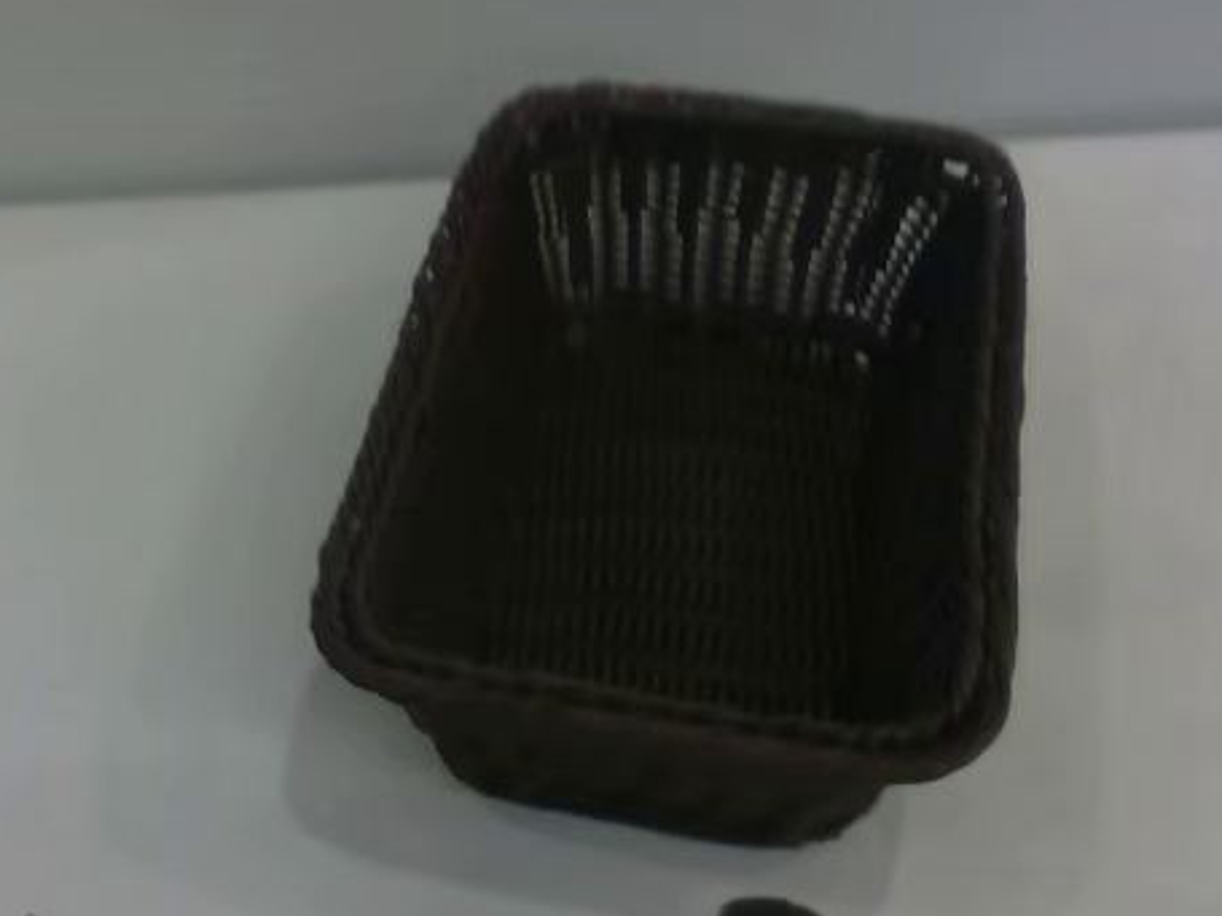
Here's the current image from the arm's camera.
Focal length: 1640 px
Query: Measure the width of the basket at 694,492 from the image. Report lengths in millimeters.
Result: about 198 millimeters
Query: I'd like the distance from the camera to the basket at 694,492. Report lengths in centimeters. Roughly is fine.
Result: about 61 centimeters
